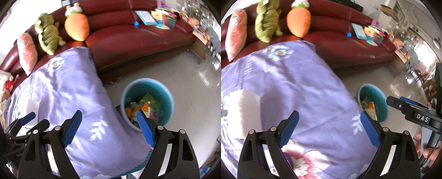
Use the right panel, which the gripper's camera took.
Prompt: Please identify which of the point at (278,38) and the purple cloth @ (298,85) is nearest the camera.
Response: purple cloth @ (298,85)

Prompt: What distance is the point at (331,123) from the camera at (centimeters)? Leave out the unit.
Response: 21.6

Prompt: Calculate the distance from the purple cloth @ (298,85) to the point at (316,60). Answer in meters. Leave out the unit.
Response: 0.154

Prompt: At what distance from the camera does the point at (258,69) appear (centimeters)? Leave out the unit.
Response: 25.2

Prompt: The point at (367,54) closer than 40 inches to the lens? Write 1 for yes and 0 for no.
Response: 1

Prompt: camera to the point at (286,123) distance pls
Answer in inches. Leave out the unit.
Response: 3.1

